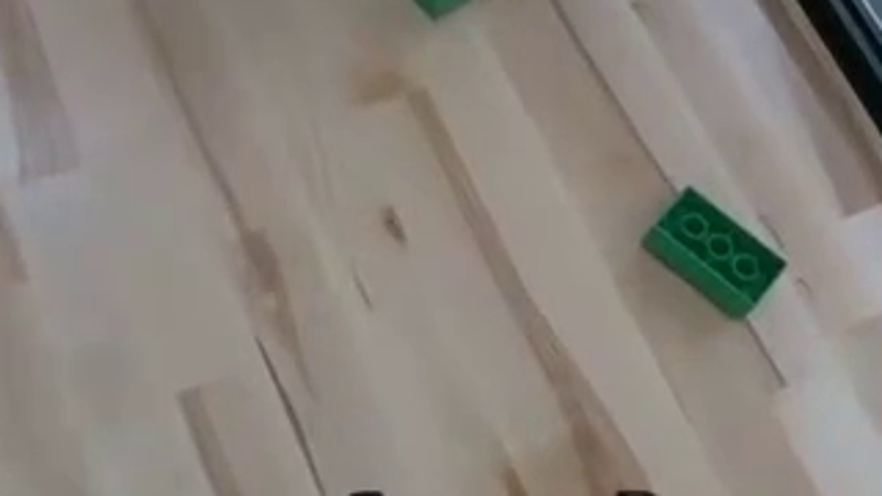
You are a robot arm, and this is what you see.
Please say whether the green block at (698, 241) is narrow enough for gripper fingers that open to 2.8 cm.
No
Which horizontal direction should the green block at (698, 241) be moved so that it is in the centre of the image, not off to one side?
left
